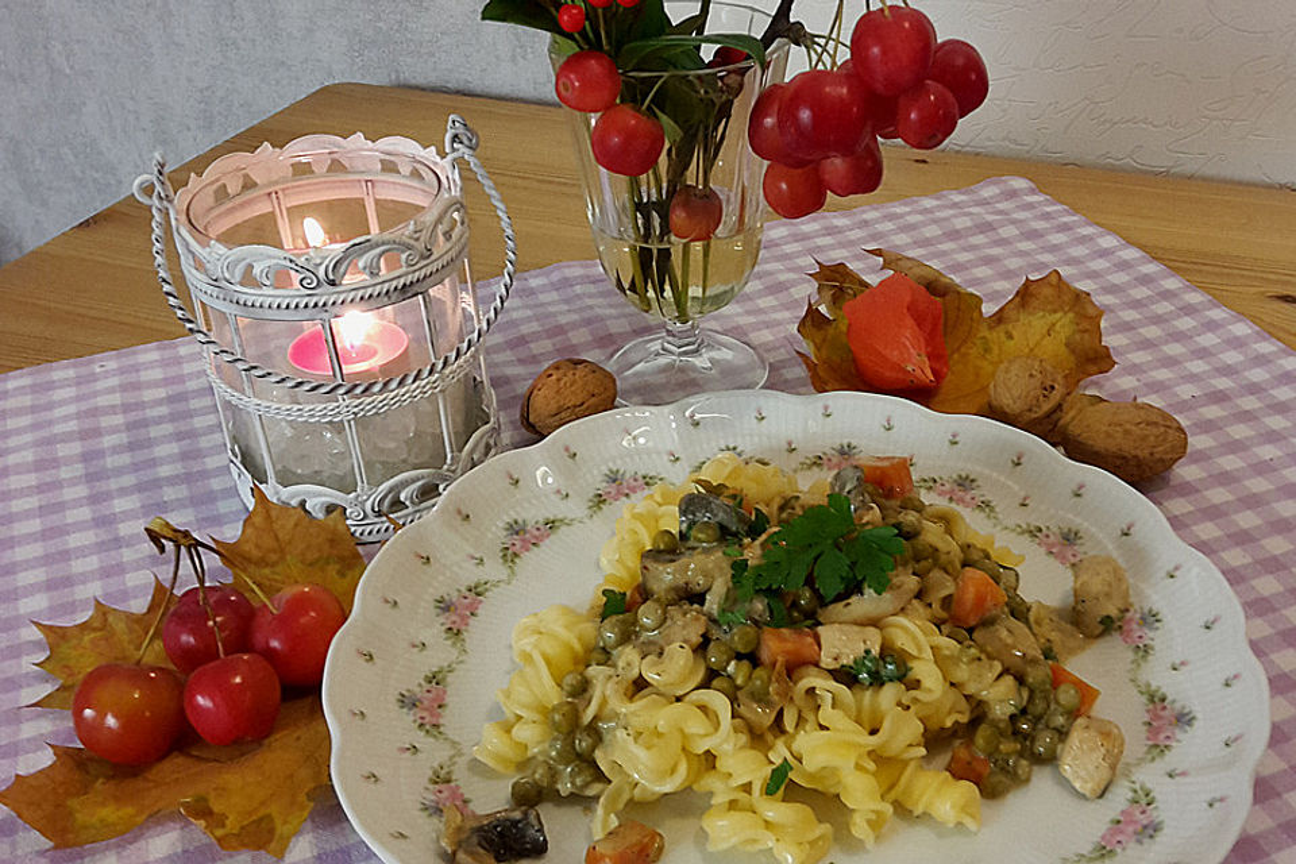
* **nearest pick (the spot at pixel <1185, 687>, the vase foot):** spot at pixel <1185, 687>
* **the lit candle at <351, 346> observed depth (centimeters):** 58.8
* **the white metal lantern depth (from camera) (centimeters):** 57.7
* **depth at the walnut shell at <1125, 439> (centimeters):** 60.6
